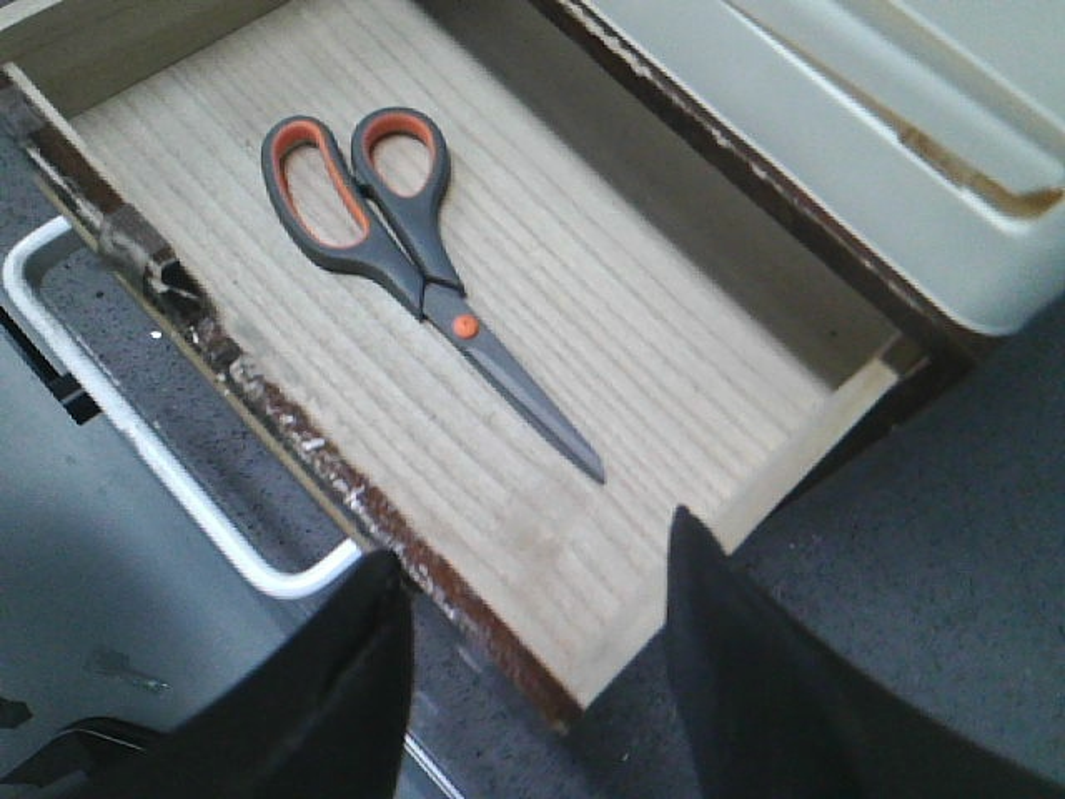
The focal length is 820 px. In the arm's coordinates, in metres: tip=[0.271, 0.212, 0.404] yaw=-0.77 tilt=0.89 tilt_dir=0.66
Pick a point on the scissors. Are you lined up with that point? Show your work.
Scissors: pixel (408, 265)
Going straight down, the gripper lands at: (445, 771)
Gap right in the image ~ -0.027 m
Gap up in the image ~ 0.173 m
Image right, in the arm's axes = (cos(yaw), sin(yaw)) = (cos(-0.77), sin(-0.77)) = (0.718, -0.696)
Image up, in the arm's axes = (-sin(yaw), cos(yaw)) = (0.696, 0.718)
Move = gap right * image right + gap up * image up = -0.027 * (0.718, -0.696) + 0.173 * (0.696, 0.718) = (0.101, 0.143) m
Goal = tip + move = (0.271, 0.212) + (0.101, 0.143) = (0.372, 0.355) m
Distance to move = sqrt(0.101**2 + 0.143**2) = 0.175 m
Lined up (within 0.02 m)? 0.175 >= 0.02, so no
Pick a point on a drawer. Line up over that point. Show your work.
Drawer: pixel (704, 350)
Going straight down, the gripper lands at: (445, 771)
Gap right in the image ~ 0.094 m
Gap up in the image ~ 0.144 m
Image right, in the arm's axes = (cos(yaw), sin(yaw)) = (cos(-0.77), sin(-0.77)) = (0.718, -0.696)
Image up, in the arm's axes = (-sin(yaw), cos(yaw)) = (0.696, 0.718)
Move = gap right * image right + gap up * image up = 0.094 * (0.718, -0.696) + 0.144 * (0.696, 0.718) = (0.168, 0.038) m
Goal = tip + move = (0.271, 0.212) + (0.168, 0.038) = (0.439, 0.250) m
Distance to move = sqrt(0.168**2 + 0.038**2) = 0.172 m
Lined up before moving (within 0.02 m)? 0.172 >= 0.02, so no
